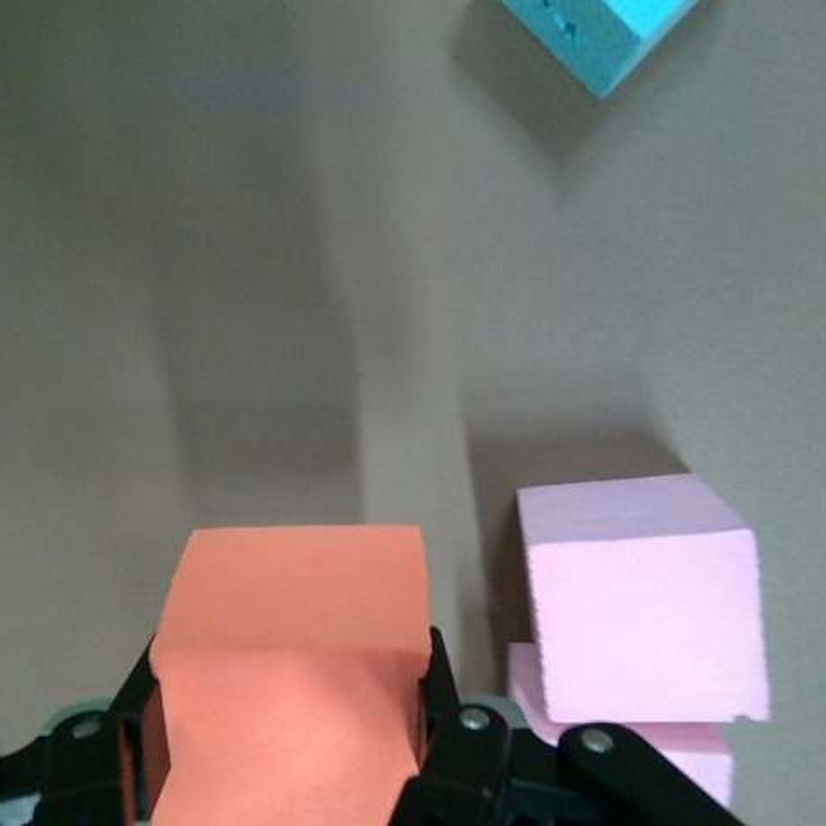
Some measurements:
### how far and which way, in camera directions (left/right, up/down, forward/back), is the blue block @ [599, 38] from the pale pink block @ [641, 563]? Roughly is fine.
left 0.01 m / up 0.15 m / back 0.00 m

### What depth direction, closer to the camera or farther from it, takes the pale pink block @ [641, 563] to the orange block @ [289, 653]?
closer

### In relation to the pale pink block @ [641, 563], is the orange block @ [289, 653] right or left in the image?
left

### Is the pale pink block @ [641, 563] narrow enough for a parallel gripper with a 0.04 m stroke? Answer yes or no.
no

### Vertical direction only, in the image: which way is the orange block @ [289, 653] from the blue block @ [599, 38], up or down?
down

